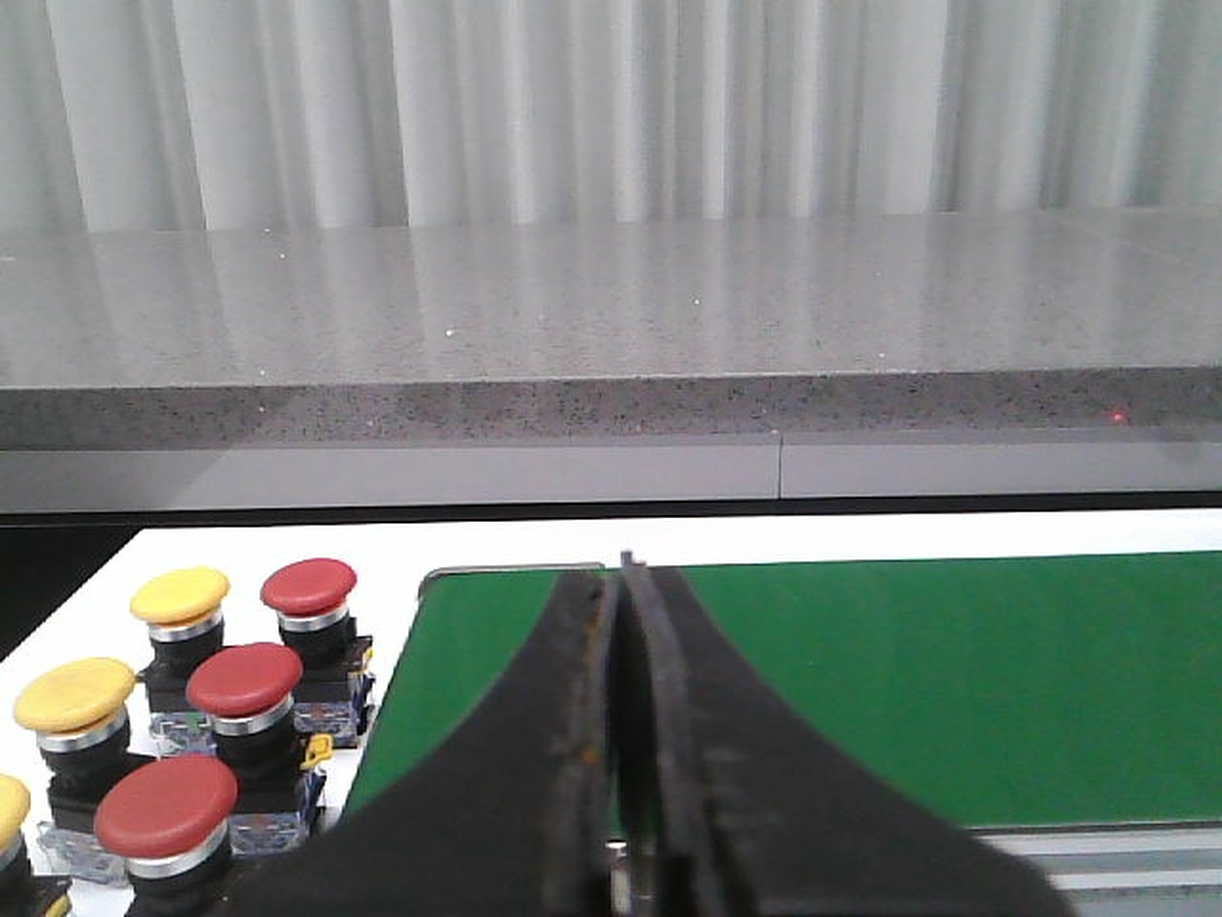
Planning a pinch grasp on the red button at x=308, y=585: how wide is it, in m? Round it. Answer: The red button at x=308, y=585: about 0.04 m.
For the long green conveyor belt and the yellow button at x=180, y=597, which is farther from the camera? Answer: I'd go with the yellow button.
